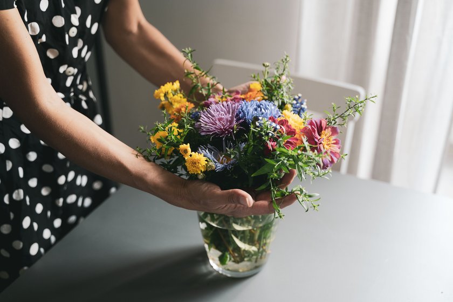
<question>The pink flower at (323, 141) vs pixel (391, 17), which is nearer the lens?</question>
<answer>The pink flower at (323, 141)</answer>
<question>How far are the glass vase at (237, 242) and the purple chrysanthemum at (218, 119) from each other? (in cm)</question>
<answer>Approximately 20.0 centimeters</answer>
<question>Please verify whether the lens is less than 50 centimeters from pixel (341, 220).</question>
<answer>No</answer>
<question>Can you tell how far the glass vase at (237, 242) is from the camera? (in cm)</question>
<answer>Approximately 105.4 centimeters</answer>
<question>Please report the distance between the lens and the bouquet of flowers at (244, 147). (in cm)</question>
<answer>Approximately 96.0 centimeters</answer>
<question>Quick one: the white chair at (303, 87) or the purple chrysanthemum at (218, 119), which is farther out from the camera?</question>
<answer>The white chair</answer>
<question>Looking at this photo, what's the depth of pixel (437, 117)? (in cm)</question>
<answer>Approximately 161.9 centimeters</answer>
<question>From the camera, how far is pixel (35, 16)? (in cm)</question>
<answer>Approximately 116.0 centimeters</answer>
